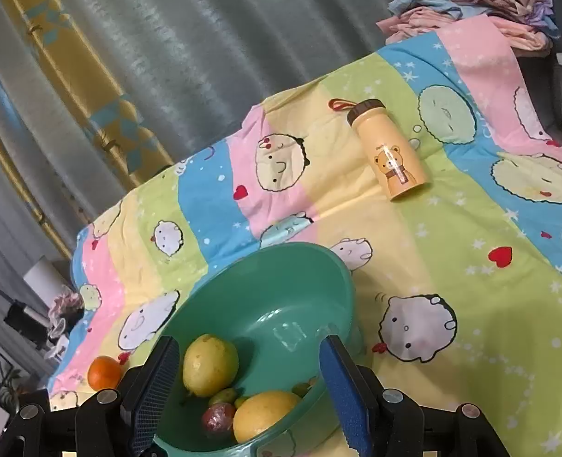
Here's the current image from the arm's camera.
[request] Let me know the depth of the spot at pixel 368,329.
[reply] 9.1 inches
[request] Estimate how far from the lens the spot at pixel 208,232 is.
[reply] 21.1 inches
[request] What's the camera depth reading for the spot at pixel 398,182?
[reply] 13.8 inches
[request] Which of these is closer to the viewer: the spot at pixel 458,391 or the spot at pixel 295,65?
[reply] the spot at pixel 458,391
